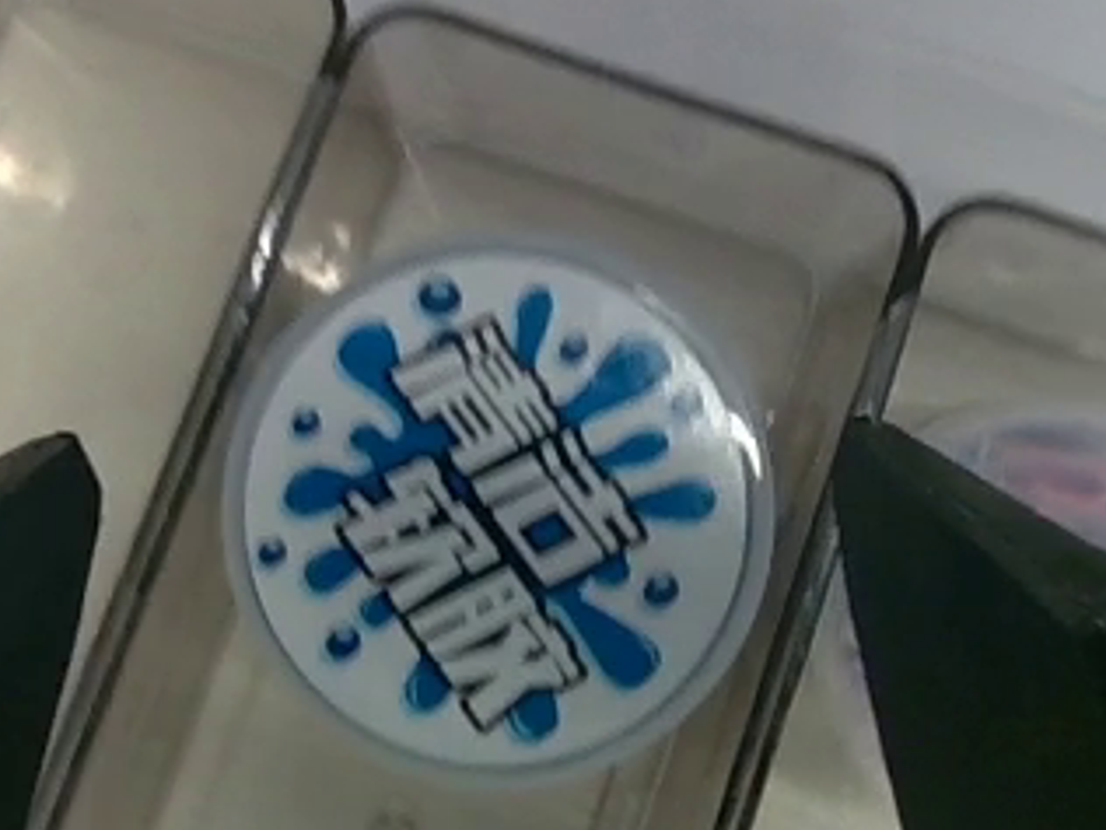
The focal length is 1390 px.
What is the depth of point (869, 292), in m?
0.177
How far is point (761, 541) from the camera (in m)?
0.159
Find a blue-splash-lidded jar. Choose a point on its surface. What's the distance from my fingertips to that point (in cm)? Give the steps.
Where the fingertips would meet: at (462, 459), depth ≈ 14.9 cm
Blue-splash-lidded jar: at (498, 513), depth ≈ 16.0 cm
Ahead = object depth − fingertip depth = 16.0 − 14.9 = 1.1 cm
Right of the fingertips ≈ 0.4 cm
Down from the fingertips ≈ 0.8 cm
Total distance = √(ahead² + right² + down²) = √(1.1² + 0.4² + 0.8²) = 1.4 cm
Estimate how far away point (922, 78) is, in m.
0.240
